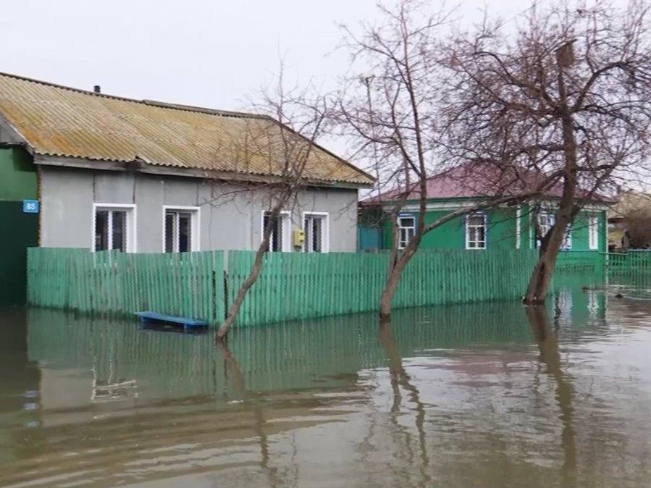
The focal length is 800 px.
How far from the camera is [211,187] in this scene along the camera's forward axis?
18.2 meters

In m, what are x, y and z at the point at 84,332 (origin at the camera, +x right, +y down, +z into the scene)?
(-3.71, 1.36, 12.06)

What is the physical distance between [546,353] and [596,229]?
23.8 meters

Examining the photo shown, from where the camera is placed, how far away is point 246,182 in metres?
17.5

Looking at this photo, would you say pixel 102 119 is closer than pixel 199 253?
No

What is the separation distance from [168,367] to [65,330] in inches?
150

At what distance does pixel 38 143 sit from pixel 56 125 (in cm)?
179

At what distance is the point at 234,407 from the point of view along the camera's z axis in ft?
23.6

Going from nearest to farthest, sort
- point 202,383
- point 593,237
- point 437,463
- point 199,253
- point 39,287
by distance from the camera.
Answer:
point 437,463 < point 202,383 < point 199,253 < point 39,287 < point 593,237

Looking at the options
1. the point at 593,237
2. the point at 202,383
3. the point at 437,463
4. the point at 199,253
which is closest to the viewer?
the point at 437,463

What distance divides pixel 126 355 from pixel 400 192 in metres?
7.30

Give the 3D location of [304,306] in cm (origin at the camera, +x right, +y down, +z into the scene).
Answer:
(-37, 111, 1412)

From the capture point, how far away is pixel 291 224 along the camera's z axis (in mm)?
20264

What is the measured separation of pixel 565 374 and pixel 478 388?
1.42 m

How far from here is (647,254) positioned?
1340 inches

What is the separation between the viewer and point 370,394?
786 cm

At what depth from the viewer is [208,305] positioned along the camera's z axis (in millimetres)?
12234

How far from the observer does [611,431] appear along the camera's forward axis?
6543 mm

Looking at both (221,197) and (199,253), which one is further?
(221,197)

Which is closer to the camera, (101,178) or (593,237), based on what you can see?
(101,178)

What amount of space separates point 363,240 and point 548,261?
14613 mm

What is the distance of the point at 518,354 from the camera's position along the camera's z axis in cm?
1067

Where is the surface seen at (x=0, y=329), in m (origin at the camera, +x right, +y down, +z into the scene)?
(-5.11, 1.35, 12.28)
